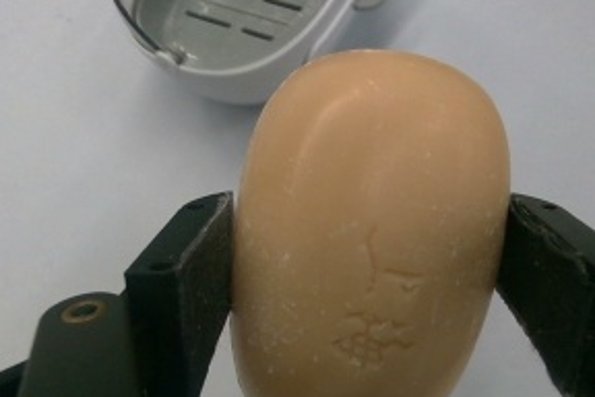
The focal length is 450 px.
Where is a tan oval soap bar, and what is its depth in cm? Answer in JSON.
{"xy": [372, 193], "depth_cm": 8.3}
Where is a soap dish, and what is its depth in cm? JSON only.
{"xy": [224, 17], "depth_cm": 19.8}
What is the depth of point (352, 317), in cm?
8.7
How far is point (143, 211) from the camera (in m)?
0.197
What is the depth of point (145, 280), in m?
0.072
